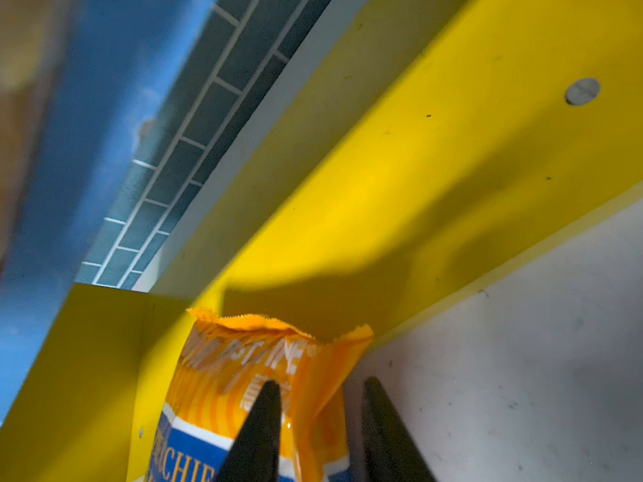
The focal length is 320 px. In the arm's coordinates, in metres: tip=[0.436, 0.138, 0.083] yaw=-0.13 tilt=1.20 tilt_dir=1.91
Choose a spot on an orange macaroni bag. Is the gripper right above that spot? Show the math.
Orange macaroni bag: pixel (240, 351)
Spot straight below the gripper: (312, 394)
Error right in the image ~ -0.077 m
Error up in the image ~ 0.020 m
Image right, in the arm's axes = (cos(yaw), sin(yaw)) = (cos(-0.13), sin(-0.13)) = (0.992, -0.130)
Image up, in the arm's axes = (-sin(yaw), cos(yaw)) = (0.130, 0.992)
Move = error right * image right + error up * image up = -0.077 * (0.992, -0.130) + 0.020 * (0.130, 0.992) = (-0.074, 0.030) m
New position = tip + move = (0.436, 0.138) + (-0.074, 0.030) = (0.362, 0.168) m
Length of the move = sqrt((-0.074)**2 + 0.030**2) = 0.080 m
Lined up (within 0.02 m)? 0.080 >= 0.02, so no
